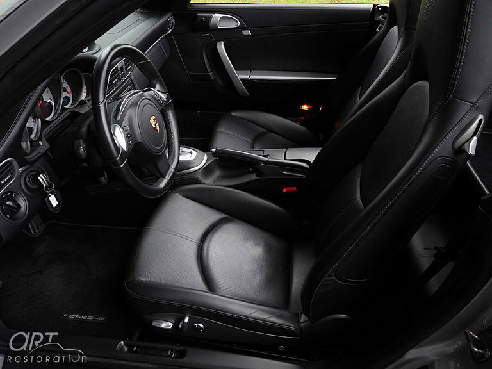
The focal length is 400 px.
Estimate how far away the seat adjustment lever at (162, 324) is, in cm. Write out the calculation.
Opposite edges: (151, 323), (172, 326)
True size: about 5.2 cm
Apparent size = sqrt((172 - 151)^2 + (326 - 323)^2) = 21 px
Distance = focal length * true size / apparent size = 400 * 5.2 / 21 = 99.0 cm
